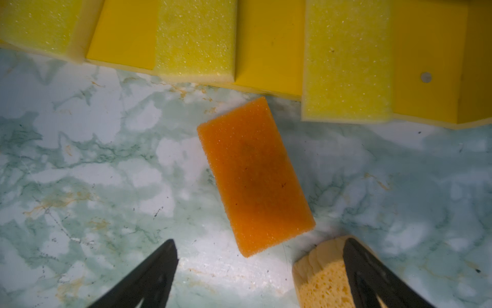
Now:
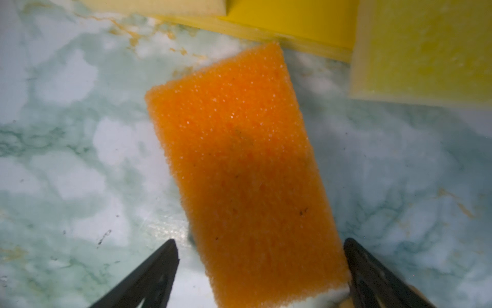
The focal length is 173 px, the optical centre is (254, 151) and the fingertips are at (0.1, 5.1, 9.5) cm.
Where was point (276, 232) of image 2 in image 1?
[269, 198]
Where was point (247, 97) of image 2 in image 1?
[249, 125]
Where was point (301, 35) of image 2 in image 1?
[275, 90]
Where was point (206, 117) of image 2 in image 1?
[228, 137]
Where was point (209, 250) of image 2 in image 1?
[232, 211]
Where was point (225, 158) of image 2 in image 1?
[239, 158]
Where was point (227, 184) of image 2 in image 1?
[241, 172]
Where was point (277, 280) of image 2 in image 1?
[272, 228]
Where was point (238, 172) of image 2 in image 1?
[247, 165]
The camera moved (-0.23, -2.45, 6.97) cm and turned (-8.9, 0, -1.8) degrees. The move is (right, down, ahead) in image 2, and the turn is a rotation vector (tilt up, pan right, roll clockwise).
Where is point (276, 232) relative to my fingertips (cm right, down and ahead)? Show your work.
Match in image 1: (269, 198)
Lens distortion: small
With the camera's turn undone = (269, 198) rotated by (8.9, 0, 1.8) degrees = (268, 171)
Disparity in y = 171 - 232 = -61 px
Pixels from centre = 171 - 151 = 20 px
Depth = (focal length * move down - pixels from centre * move ahead) / disparity = (173 * (-2.45) - 20 * 6.97) / (-61) = (-423.85 - 139.4) / (-61) = -563.25 / (-61) = 9.2 cm
Right of the camera ~ 1.2 cm
Down from the camera ~ 4.1 cm
From the fingertips = (right, down, depth) - fingertips = (1.2, 4.1, 9.2) - (0.1, 5.1, 9.5) = (1.1, -1.0, -0.3) cm
Is that point where the fingertips would close? maybe
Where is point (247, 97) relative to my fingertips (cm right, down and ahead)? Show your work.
Match in image 1: (249, 125)
Lens distortion: small
With the camera's turn undone = (249, 125) rotated by (8.9, 0, 1.8) degrees = (250, 96)
Disparity in x = 250 - 247 = 3 px, too small to triangulate
Depth ~ 8.2 cm
Right of the camera ~ -0.3 cm
Down from the camera ~ -2.4 cm
From the fingertips = (right, down, depth) - fingertips = (-0.3, -2.4, 8.2) - (0.1, 5.1, 9.5) = (-0.4, -7.5, -1.3) cm
Is that point where the fingertips would close? no
